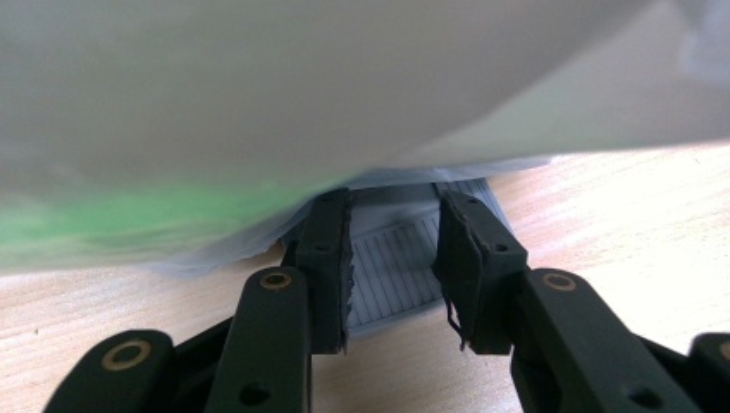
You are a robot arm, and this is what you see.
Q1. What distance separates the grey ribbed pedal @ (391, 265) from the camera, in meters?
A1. Approximately 0.106 meters.

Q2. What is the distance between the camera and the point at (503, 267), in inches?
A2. Approximately 2.8 inches.

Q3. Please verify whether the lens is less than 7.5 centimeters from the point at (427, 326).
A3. No.

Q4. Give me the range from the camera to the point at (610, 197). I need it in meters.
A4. Approximately 0.138 meters.

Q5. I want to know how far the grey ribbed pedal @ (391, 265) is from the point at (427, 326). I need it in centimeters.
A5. Approximately 1.9 centimeters.

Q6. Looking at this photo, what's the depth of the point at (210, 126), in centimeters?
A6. Approximately 10.3 centimeters.

